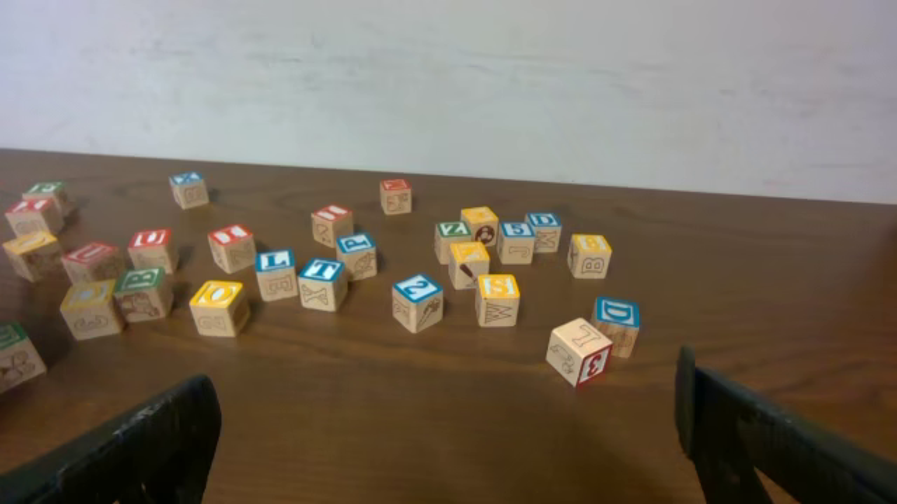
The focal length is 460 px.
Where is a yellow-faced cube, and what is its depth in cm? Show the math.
Pixel: (590, 247)
Edge pixels: (568, 256), (610, 256)
Apparent size = 610 - 568 = 42 px
Actual size ≈ 3.7 cm
Distance = focal length * actual size / apparent size = 460 * 3.7 / 42 = 40.5 cm
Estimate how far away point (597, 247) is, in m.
0.408
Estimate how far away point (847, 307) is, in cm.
40.0
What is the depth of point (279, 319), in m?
0.361
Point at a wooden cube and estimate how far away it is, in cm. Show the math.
Pixel: (578, 356)
Edge pixels: (555, 329), (600, 372)
Apparent size = sqrt((600 - 555)^2 + (372 - 329)^2) = 62 px
Actual size ≈ 4.3 cm
Distance = focal length * actual size / apparent size = 460 * 4.3 / 62 = 31.9 cm
